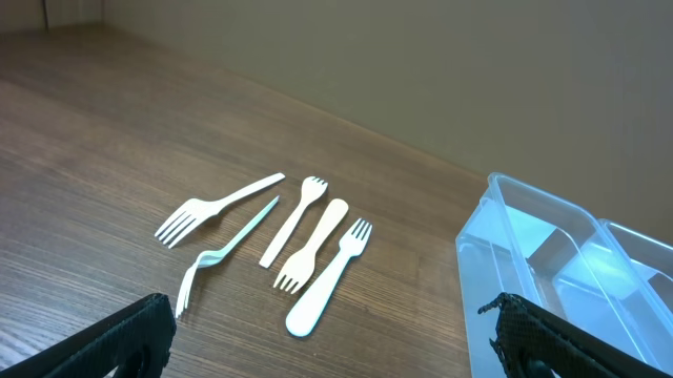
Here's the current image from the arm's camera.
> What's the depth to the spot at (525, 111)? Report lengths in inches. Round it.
22 inches
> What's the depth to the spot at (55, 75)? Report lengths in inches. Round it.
17 inches
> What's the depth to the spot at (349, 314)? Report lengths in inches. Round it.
12 inches
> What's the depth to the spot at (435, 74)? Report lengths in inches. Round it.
22 inches
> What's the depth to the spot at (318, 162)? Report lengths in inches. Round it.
19 inches
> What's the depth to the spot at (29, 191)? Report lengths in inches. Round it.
11 inches
